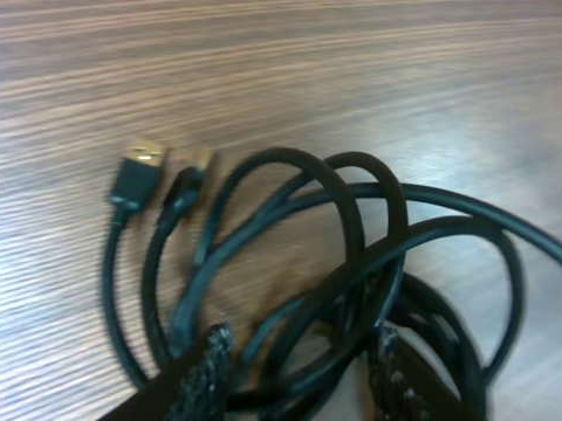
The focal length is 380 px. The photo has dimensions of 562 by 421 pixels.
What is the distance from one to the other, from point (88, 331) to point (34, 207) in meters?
0.05

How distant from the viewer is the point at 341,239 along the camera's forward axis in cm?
19.7

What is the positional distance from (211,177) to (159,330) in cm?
6.9

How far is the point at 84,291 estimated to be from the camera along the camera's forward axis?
0.513 feet

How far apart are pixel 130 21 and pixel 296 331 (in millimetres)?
147

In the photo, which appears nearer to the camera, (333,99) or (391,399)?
(391,399)

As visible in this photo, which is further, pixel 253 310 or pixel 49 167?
pixel 253 310

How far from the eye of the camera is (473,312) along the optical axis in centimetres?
22.7

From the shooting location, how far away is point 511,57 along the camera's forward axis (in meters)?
0.25

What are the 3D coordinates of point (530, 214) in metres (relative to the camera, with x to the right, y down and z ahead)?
(0.172, 0.003, 0.249)

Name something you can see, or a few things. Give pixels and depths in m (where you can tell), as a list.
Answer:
- smaller plug [197,164]: 0.174 m
- cables [398,234]
- gold USB plug [138,168]: 0.160 m

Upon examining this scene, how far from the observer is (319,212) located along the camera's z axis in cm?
19.4

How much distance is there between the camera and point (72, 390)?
153mm

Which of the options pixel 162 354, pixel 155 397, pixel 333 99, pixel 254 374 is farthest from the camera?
pixel 333 99

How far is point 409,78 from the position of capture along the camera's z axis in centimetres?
21.8

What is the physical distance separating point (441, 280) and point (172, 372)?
0.19 meters

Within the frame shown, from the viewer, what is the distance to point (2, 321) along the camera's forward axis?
0.482ft

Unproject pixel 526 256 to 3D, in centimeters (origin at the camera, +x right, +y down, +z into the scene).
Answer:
(16.6, 3.1, 24.5)
